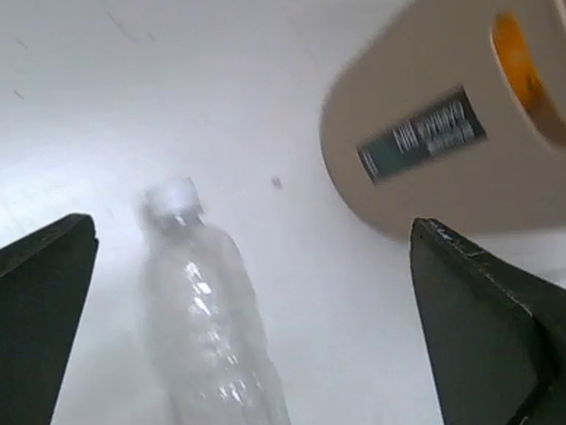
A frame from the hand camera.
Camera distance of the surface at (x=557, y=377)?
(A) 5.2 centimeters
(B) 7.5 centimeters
B
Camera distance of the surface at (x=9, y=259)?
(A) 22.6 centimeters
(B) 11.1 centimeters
B
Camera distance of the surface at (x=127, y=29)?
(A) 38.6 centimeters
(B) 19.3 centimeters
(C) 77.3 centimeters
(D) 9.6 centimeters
A
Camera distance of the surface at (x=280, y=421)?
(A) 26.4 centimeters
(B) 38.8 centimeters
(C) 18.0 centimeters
B
